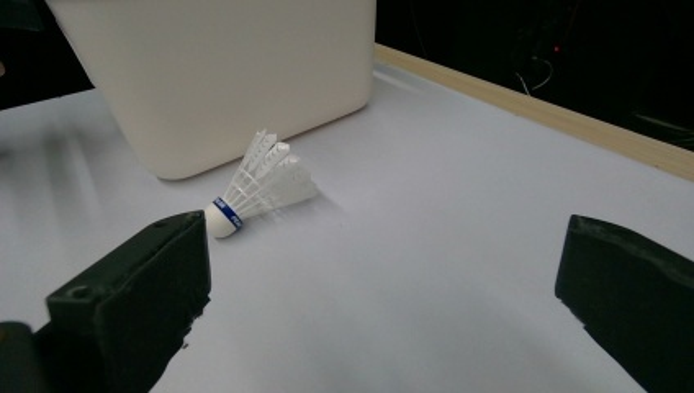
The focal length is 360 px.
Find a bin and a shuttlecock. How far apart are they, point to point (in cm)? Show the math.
Bin: pixel (221, 74), depth ≈ 26.9 cm
Shuttlecock: pixel (257, 190), depth ≈ 25.0 cm
Offset in the image plane ≈ 9.4 cm
Depth offset = 26.9 − 25.0 = 1.9 cm
Distance = √(offset in the image plane² + depth offset²) = √(9.4² + 1.9²) = 9.6 cm
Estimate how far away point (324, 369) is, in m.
0.183
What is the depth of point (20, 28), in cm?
29.0
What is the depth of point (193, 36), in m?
0.243
